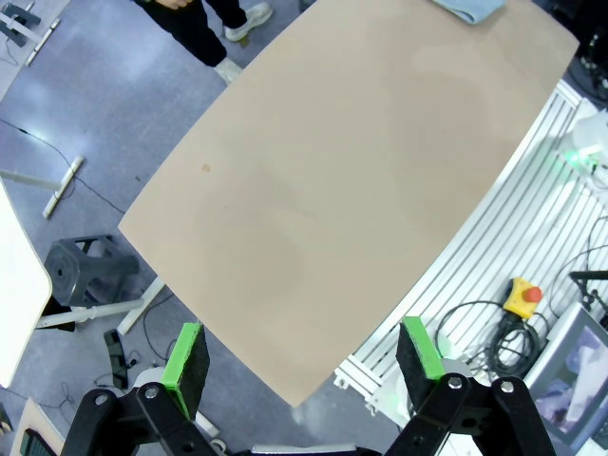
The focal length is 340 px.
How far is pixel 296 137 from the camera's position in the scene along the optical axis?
2.345 ft

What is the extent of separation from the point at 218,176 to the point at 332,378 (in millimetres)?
1190

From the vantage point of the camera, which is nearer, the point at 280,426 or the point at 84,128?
the point at 280,426

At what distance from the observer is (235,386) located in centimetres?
161.1

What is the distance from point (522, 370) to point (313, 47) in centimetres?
94.2

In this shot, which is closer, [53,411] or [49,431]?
[49,431]

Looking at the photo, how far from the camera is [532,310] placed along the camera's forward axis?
663 millimetres

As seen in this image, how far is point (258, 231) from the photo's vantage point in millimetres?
713

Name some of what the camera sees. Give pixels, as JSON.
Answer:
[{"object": "blue towel", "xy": [465, 8]}]

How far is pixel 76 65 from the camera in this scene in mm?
1980

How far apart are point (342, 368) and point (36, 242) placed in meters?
2.278

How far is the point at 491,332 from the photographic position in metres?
0.745

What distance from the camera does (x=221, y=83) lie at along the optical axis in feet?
5.693

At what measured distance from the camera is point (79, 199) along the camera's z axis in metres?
1.851

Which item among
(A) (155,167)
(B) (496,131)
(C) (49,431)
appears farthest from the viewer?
(A) (155,167)

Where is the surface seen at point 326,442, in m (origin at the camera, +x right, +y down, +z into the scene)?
(0.113, 1.044, 1.518)

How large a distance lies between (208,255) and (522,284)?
28.65 inches

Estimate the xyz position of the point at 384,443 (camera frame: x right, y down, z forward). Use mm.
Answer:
(401, 1041, 1474)
